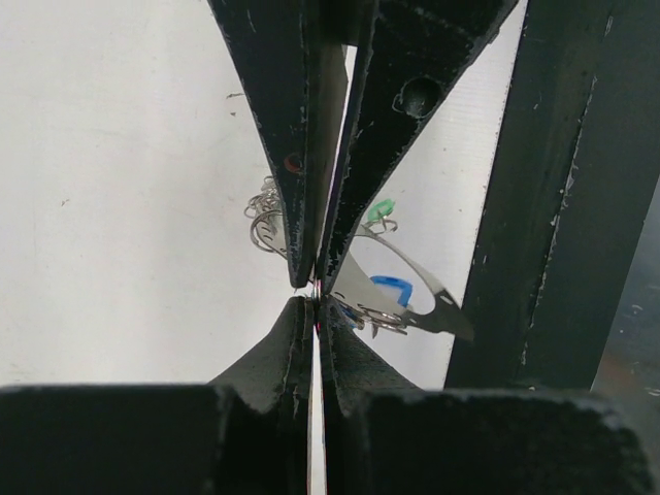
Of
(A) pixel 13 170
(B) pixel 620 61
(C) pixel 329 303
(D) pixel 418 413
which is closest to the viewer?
(D) pixel 418 413

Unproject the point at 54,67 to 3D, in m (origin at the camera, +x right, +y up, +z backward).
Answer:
(-0.263, 0.172, -0.419)

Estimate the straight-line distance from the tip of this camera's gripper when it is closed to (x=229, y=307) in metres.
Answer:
0.31

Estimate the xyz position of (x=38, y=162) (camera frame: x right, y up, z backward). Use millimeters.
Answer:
(-295, 86, -445)

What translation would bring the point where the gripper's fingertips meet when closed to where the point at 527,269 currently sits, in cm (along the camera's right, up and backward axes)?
(17.6, 0.0, -24.3)

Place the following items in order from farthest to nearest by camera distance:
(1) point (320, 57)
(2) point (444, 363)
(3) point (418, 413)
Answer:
1. (2) point (444, 363)
2. (1) point (320, 57)
3. (3) point (418, 413)

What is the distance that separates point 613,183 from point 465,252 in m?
0.13

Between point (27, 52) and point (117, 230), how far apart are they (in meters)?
0.19

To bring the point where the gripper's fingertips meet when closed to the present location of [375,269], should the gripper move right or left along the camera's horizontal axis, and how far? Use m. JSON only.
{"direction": "right", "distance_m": 0.046}

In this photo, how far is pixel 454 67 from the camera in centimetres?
8.0

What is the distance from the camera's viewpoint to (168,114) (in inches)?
16.25

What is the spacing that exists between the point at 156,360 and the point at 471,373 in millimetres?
324

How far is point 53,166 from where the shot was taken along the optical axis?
444 mm

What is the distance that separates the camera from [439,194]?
389 mm

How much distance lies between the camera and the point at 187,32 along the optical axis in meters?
0.39

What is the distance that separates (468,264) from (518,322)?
70 mm

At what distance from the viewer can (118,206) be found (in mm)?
441

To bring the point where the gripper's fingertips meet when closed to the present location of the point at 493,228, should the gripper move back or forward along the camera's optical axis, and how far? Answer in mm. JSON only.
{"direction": "forward", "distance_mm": 240}

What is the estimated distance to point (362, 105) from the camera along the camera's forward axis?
0.09m

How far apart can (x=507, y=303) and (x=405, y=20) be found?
0.37 metres

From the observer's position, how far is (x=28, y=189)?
1.490 ft

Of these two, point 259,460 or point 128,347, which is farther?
point 128,347

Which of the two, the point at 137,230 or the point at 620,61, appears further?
the point at 137,230

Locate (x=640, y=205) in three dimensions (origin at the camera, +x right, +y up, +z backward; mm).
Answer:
(254, 34, -367)

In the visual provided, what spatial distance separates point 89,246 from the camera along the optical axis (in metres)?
0.46

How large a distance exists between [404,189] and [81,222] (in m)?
0.33
